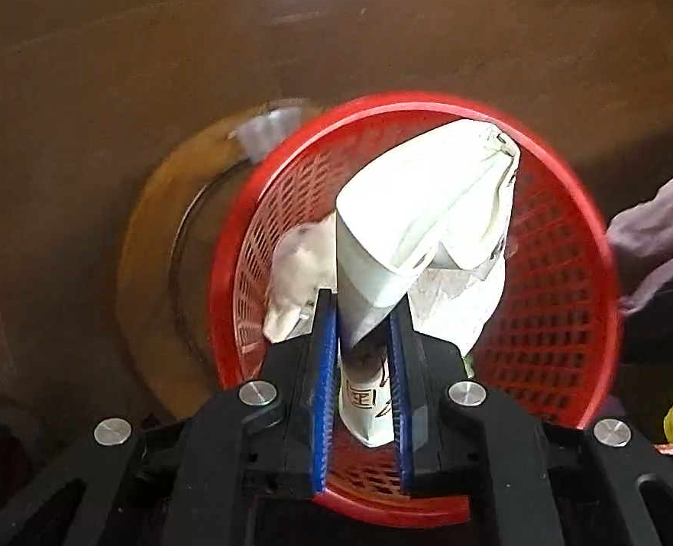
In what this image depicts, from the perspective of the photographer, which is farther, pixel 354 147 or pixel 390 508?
pixel 354 147

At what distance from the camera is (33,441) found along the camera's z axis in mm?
619

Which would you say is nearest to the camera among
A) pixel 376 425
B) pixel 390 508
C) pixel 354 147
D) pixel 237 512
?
pixel 237 512

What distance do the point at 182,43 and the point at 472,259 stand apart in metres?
0.850

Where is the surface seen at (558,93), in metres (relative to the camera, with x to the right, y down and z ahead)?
(0.519, -0.404, 0.952)

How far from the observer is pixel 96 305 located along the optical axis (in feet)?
2.218

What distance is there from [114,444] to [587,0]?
1460 mm

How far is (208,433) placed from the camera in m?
0.069

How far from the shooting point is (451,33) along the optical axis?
92.0cm

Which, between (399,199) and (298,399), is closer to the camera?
(298,399)

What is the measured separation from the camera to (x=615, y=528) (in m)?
0.049

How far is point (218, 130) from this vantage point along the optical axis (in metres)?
0.365

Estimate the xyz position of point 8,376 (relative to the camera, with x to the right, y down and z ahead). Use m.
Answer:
(-0.535, 0.196, 0.626)

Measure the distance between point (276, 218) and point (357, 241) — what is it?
0.136 meters

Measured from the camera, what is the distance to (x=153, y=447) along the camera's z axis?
7.4cm

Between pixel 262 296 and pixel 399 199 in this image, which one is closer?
pixel 399 199

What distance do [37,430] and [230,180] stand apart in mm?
589

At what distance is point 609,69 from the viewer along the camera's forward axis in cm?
100.1

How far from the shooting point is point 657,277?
20.1cm

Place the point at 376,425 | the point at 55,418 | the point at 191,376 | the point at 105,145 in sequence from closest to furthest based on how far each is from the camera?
the point at 376,425 → the point at 191,376 → the point at 55,418 → the point at 105,145

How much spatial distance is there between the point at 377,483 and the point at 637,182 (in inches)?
42.55

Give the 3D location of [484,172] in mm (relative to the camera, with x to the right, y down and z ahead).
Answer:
(37, -25, 112)

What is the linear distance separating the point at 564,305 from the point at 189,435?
0.243m
